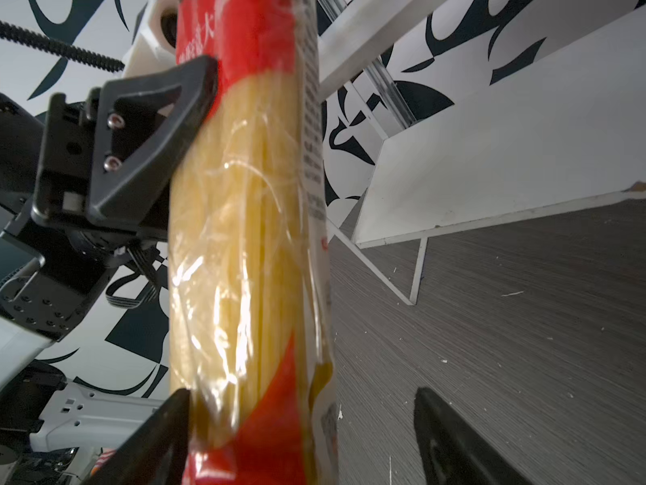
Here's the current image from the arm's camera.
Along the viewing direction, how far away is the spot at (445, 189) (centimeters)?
Its depth is about 30.4 cm.

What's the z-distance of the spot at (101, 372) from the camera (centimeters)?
60.3 cm.

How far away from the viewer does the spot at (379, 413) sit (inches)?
Around 15.2 in.

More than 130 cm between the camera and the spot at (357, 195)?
No.

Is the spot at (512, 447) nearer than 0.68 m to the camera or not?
Yes.

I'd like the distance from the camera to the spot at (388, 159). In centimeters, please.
Estimated at 42.0 cm.

